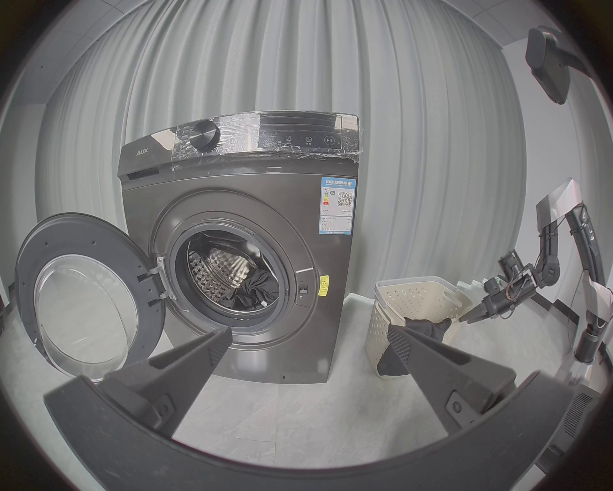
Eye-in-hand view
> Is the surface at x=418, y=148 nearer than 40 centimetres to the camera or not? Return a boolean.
False
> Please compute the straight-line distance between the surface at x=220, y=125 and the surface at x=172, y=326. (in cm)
Around 58.7 centimetres
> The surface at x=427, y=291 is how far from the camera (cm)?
Around 66.3 centimetres
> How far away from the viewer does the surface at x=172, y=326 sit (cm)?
Around 41.3 centimetres
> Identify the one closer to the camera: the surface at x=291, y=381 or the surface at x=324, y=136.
The surface at x=324, y=136
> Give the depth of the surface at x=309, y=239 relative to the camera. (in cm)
Around 33.0 centimetres
